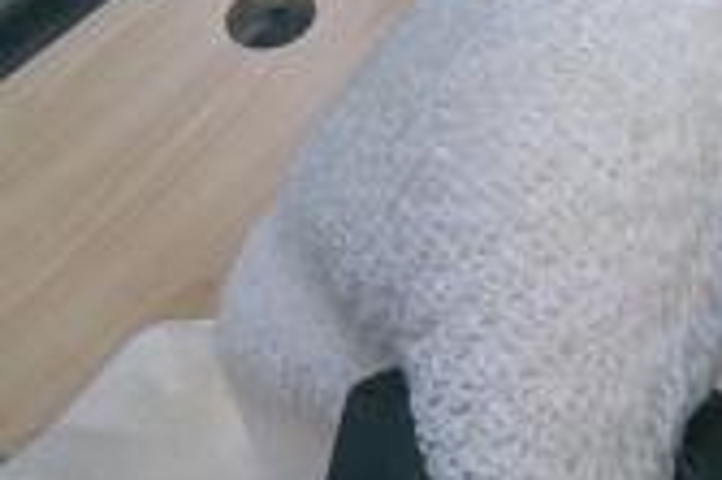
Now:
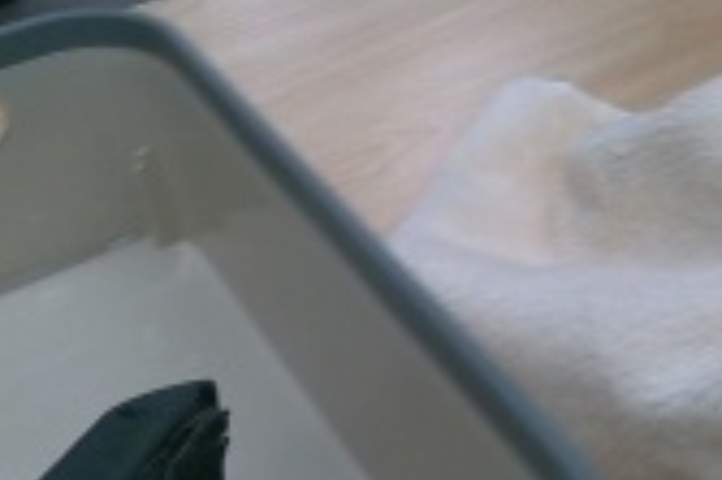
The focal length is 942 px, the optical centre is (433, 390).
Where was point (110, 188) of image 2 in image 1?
out of view
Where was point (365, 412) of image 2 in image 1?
out of view
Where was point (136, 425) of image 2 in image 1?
on the gripper
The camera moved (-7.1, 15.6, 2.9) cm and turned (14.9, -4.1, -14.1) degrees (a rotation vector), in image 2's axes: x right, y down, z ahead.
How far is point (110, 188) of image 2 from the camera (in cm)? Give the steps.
In image 1: out of view, so can't triangulate
Depth ~ 34.1 cm
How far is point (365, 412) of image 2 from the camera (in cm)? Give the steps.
In image 1: out of view, so can't triangulate
Depth ~ 26.3 cm
